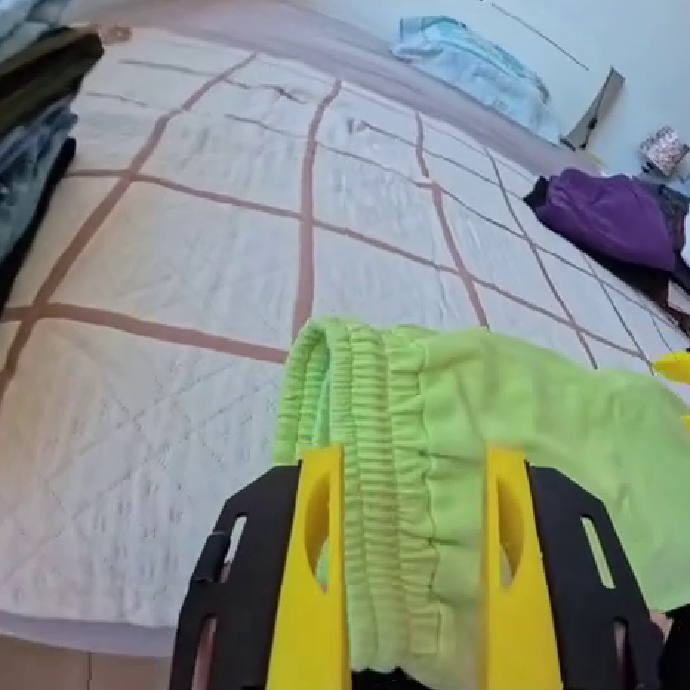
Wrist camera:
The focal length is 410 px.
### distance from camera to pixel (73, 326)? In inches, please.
9.9 in

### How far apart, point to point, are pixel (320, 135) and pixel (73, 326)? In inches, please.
19.0 in

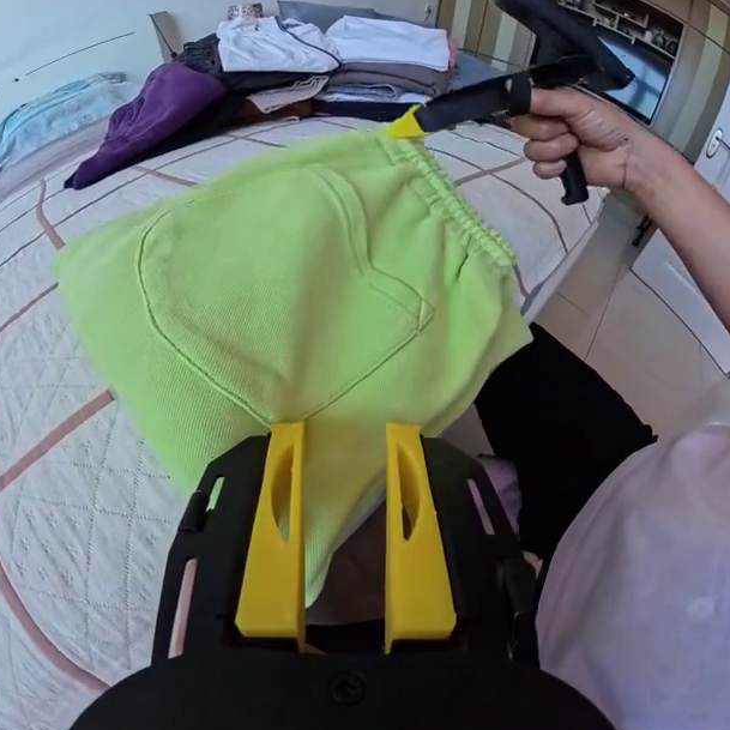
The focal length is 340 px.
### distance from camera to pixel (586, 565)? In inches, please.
8.6 in

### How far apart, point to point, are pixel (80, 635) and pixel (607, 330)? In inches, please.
74.1 in

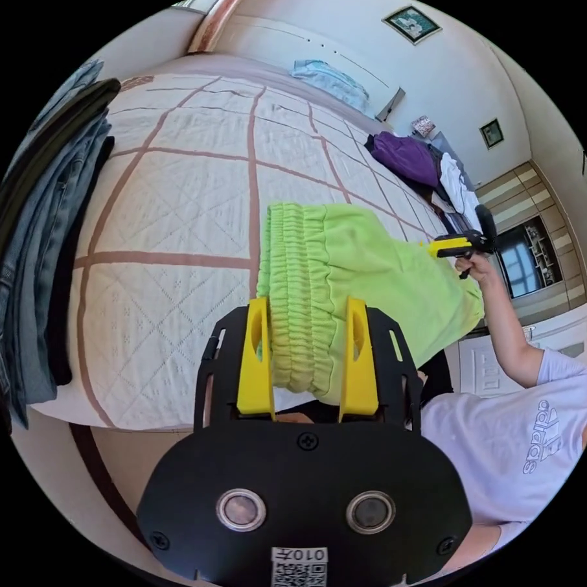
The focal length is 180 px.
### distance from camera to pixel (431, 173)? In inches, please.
22.1 in

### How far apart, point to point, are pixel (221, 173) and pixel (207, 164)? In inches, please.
1.2 in

